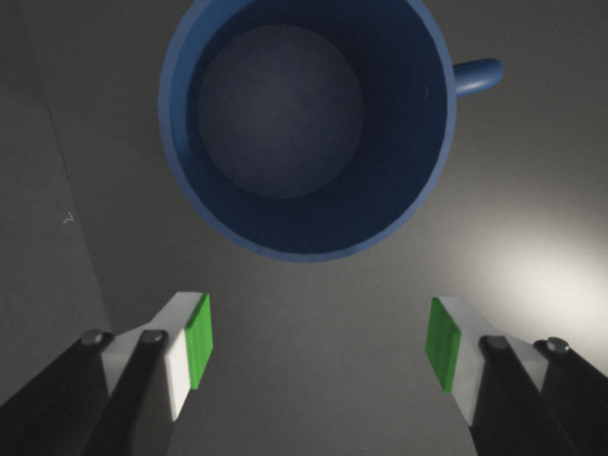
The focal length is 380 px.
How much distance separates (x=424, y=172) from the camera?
0.129 m

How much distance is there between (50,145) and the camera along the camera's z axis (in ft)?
0.594

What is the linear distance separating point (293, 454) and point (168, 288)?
0.151 meters

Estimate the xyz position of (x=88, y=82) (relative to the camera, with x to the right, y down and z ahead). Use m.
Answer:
(-0.100, -0.068, 0.175)

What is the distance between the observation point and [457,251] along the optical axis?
23.6cm

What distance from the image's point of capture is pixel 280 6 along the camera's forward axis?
14.5cm

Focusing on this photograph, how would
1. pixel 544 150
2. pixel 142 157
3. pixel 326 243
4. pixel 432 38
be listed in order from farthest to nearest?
pixel 544 150 → pixel 142 157 → pixel 326 243 → pixel 432 38

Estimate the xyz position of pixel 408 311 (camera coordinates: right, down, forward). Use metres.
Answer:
(0.068, 0.054, 0.244)

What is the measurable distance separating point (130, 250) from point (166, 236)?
2.0 centimetres

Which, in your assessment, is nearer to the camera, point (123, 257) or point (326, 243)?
point (326, 243)

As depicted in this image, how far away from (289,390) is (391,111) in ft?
0.603

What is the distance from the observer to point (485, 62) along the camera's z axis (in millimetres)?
131

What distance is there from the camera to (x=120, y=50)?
0.569 ft

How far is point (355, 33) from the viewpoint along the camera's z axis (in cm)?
15.3

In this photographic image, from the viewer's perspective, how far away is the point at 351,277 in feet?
0.752

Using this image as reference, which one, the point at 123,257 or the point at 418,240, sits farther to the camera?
the point at 418,240

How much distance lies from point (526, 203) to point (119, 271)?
244 mm

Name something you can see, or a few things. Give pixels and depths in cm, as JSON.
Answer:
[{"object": "mug", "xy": [311, 119], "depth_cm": 19.3}]
